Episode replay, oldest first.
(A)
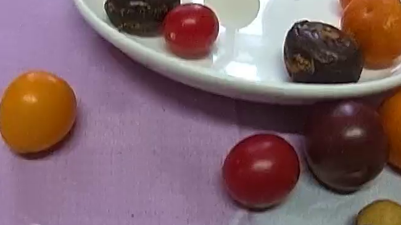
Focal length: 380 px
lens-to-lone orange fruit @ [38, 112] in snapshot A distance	15 cm.
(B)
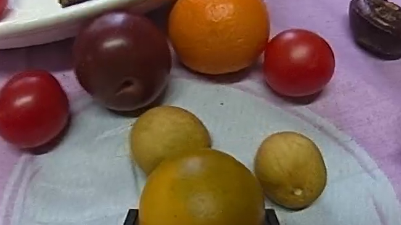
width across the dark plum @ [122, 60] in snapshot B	4 cm.
